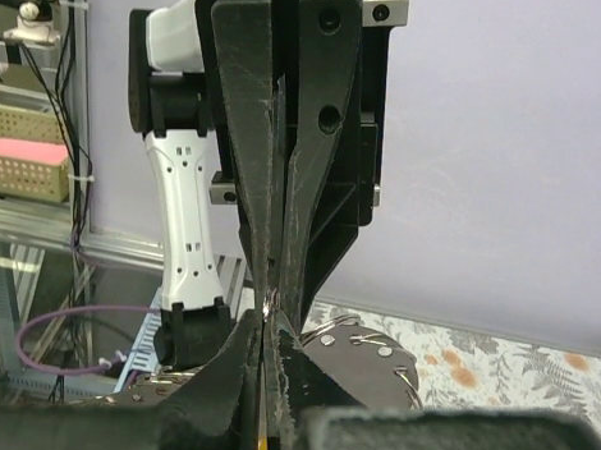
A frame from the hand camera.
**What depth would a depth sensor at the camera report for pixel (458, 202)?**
0.827 meters.

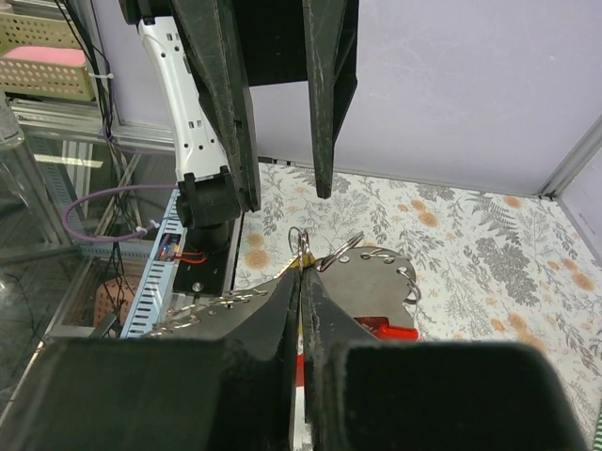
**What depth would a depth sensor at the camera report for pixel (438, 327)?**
0.565 meters.

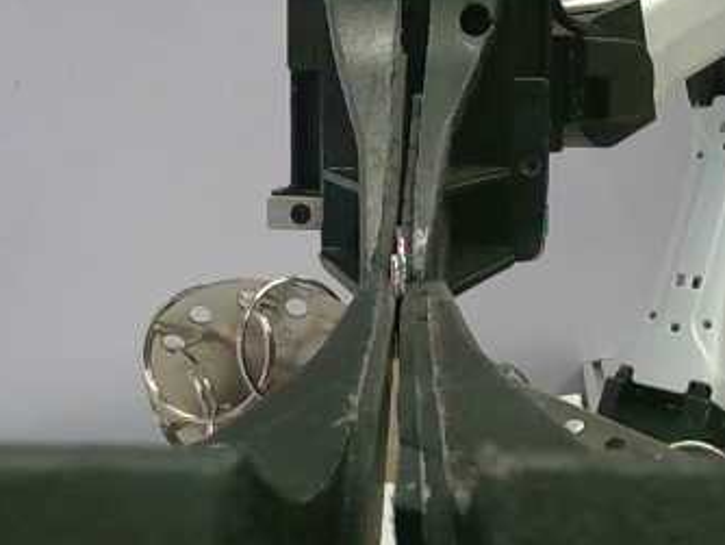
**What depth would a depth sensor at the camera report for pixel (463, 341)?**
0.111 meters.

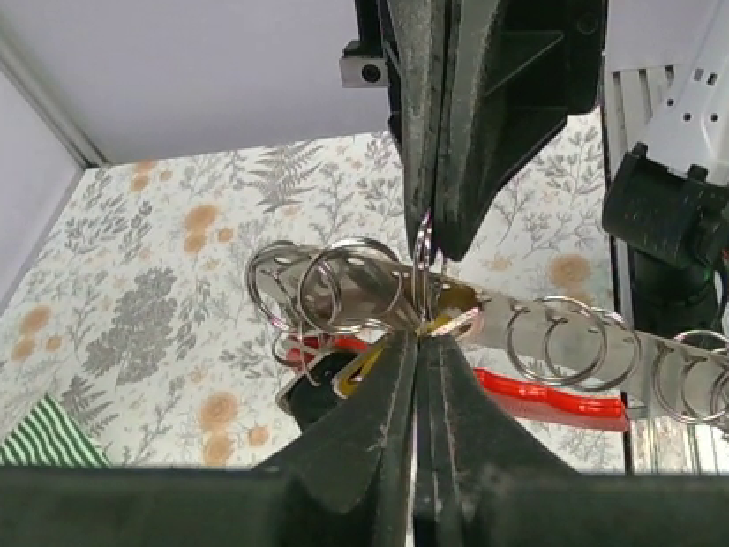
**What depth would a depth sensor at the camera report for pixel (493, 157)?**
0.167 meters.

